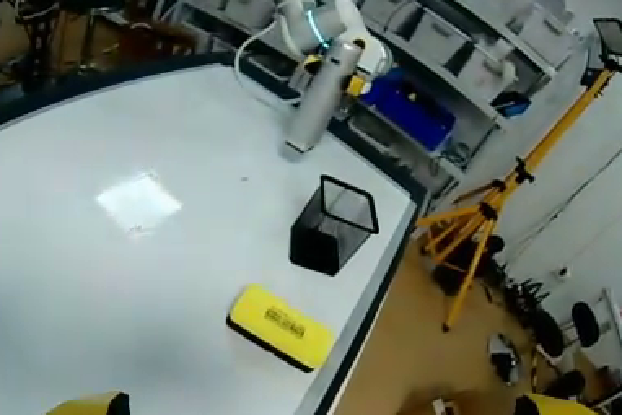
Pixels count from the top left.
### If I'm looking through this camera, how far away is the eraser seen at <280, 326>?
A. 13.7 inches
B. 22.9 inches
A. 13.7 inches

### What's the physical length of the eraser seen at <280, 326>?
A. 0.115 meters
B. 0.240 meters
A. 0.115 meters

